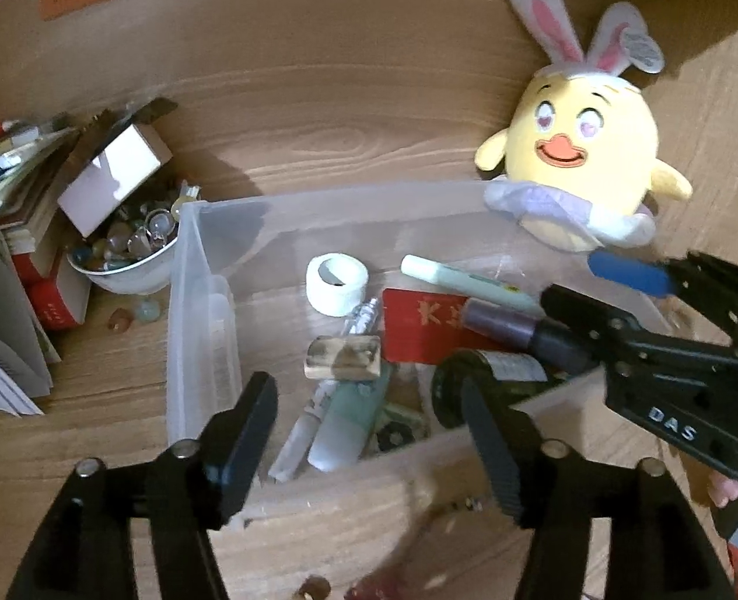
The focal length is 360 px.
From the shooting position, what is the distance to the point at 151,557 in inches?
4.77

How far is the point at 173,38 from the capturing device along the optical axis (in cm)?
17.4

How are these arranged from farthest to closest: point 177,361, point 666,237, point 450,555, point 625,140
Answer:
point 666,237
point 625,140
point 450,555
point 177,361

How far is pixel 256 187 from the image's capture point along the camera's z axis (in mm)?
293

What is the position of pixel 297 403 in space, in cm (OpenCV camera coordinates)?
(-4.1, 5.9, 19.5)

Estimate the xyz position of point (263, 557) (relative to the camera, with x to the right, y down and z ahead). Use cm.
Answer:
(-5.1, 12.5, 13.6)

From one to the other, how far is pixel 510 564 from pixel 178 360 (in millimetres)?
185

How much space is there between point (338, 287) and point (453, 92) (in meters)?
0.226

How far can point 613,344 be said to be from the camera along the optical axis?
0.129 m

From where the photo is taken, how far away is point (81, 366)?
0.185 meters

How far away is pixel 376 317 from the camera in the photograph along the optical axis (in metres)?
0.219

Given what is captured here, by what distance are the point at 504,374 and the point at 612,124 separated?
22.8cm

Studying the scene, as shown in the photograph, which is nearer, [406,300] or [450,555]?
[450,555]

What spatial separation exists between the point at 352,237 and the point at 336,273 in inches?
1.06

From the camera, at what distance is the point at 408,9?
21.9 cm

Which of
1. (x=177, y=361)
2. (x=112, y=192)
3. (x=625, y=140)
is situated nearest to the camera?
(x=177, y=361)

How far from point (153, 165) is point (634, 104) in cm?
37.1

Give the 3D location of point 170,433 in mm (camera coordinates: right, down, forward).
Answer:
(-66, 45, 100)

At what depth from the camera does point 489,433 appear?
0.088 m

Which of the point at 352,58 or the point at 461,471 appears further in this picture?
the point at 352,58

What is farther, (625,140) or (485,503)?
(625,140)

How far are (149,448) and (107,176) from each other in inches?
6.36

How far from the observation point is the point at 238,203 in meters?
0.190
